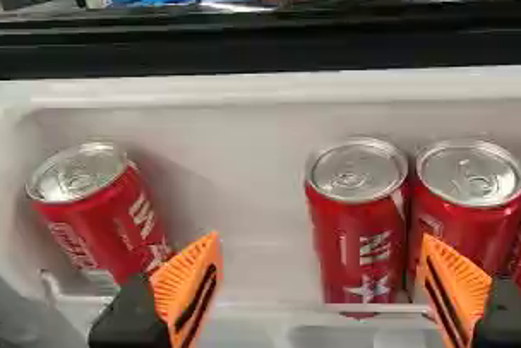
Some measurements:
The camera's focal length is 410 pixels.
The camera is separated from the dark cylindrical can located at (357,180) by 21.3 cm.
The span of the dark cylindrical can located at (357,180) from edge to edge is 4.8 cm.
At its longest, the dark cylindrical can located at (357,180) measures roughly 9.8 cm.
